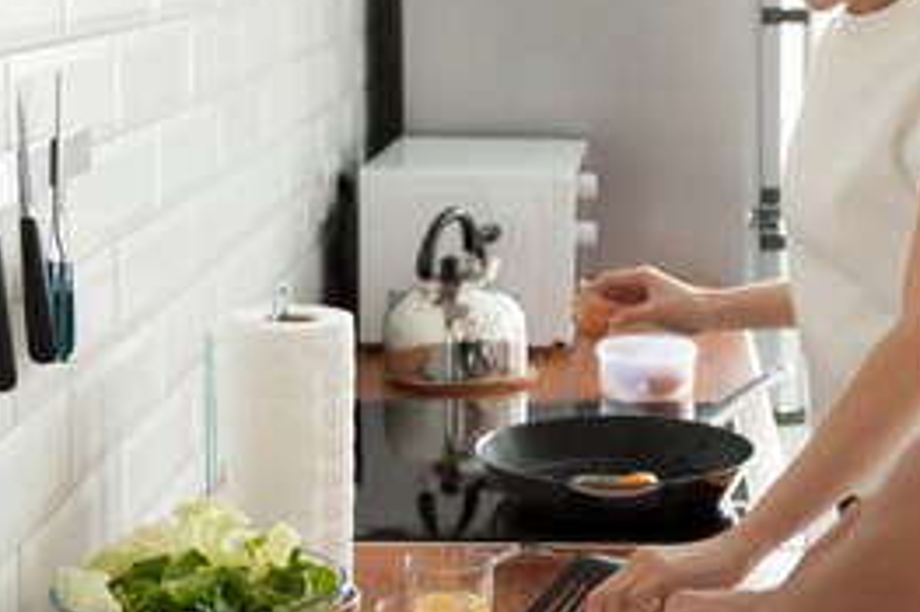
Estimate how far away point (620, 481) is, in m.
2.008
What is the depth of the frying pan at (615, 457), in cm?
210.5
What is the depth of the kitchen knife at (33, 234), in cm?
138.1
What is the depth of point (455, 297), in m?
2.600
